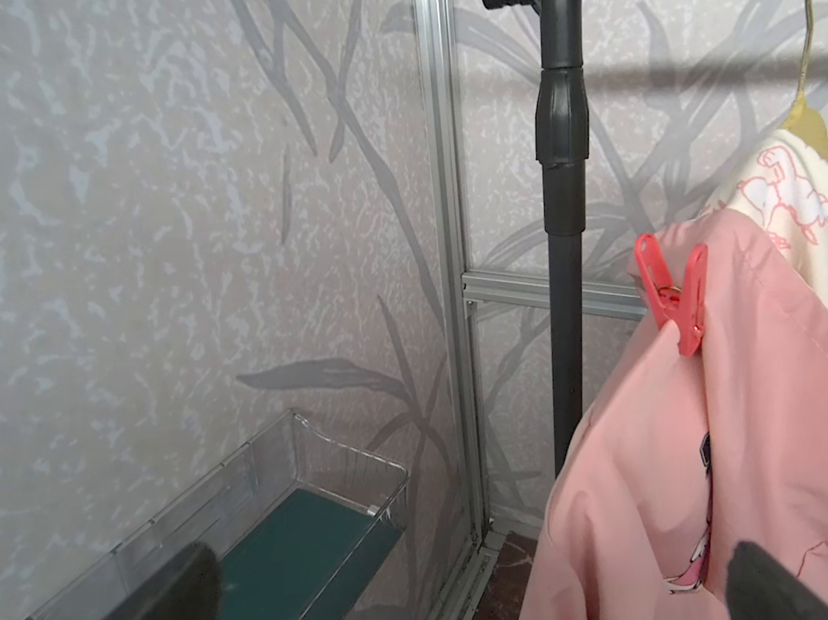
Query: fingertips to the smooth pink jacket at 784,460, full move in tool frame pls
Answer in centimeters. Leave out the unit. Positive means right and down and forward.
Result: +15.7, +11.1, +13.7
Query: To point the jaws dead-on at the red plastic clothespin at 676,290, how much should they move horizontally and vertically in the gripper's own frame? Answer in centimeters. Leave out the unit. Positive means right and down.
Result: +9.2, +2.6
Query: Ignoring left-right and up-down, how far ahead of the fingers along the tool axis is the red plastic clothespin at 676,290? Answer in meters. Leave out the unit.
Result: 0.151
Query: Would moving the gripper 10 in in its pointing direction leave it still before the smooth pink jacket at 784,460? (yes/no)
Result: No.
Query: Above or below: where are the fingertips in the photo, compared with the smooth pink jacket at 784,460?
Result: Below.
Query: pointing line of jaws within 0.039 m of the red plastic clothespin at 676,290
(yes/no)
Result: No.
